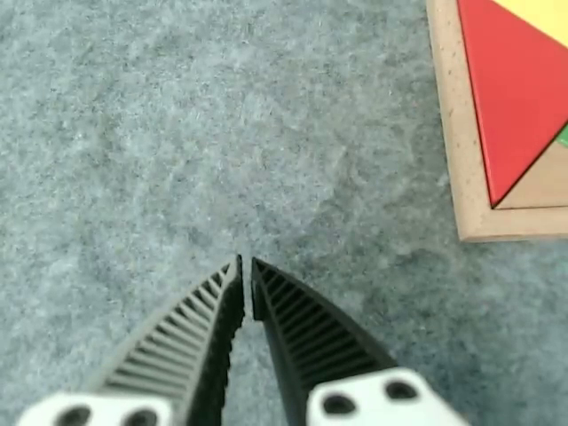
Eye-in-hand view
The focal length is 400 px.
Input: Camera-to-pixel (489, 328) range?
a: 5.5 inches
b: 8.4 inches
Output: a
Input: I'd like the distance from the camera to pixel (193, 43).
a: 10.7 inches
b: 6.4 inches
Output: b
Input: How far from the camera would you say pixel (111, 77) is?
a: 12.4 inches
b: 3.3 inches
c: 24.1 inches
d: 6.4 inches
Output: d
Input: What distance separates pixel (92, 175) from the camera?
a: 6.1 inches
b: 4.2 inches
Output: a
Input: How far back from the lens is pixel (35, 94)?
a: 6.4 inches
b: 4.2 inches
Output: a
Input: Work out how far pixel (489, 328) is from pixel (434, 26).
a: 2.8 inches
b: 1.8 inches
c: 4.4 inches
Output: c
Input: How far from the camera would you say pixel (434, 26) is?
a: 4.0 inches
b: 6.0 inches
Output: b
